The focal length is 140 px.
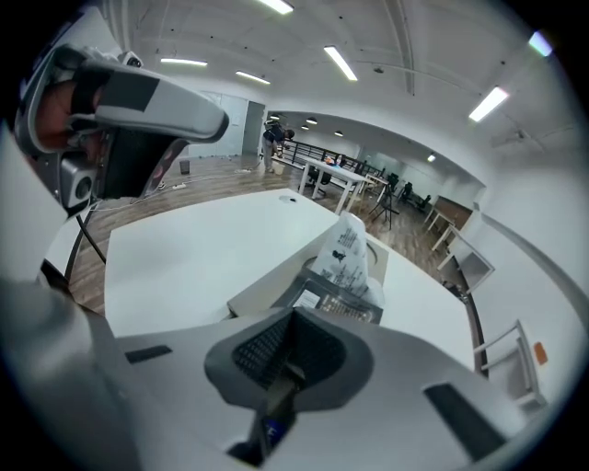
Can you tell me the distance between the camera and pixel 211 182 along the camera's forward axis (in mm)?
2322

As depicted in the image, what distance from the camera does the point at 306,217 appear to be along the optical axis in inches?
15.65

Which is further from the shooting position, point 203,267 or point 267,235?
point 267,235

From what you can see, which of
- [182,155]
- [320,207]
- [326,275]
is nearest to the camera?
[326,275]

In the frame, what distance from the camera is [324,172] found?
8.257 feet

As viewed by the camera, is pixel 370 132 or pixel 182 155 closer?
pixel 182 155

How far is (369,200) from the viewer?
3813 millimetres

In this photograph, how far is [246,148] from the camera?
189.57 inches

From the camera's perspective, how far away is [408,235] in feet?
8.312

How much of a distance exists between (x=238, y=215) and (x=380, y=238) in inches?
91.30

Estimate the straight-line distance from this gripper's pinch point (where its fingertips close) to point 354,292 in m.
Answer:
0.066

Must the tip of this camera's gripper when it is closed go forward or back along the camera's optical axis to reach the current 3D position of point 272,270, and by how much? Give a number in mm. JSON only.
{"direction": "forward", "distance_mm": 31}

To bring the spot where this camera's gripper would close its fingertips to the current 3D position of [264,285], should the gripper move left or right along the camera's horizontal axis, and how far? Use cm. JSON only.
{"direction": "left", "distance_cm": 2.1}

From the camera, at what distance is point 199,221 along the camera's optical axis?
10.67 inches

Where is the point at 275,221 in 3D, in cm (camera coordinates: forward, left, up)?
(34.4, 5.0, 4.3)

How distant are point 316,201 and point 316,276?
2.565m

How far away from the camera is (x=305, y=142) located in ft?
16.293

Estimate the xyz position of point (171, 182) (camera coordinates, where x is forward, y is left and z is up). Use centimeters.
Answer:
(201.5, 234.0, 105.5)

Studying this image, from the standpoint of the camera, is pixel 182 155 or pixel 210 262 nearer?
pixel 210 262

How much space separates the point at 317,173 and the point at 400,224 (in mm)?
2372

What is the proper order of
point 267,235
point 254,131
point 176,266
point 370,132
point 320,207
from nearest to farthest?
1. point 176,266
2. point 267,235
3. point 320,207
4. point 370,132
5. point 254,131

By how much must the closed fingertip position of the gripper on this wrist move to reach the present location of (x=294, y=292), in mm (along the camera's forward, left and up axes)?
(16, -6, 4)

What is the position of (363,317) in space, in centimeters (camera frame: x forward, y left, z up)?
(11.3, -6.4, -7.5)

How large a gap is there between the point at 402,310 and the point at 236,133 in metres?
6.162

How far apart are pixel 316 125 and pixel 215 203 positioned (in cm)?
597.7

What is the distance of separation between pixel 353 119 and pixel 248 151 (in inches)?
158.33

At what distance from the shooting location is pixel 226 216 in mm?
310
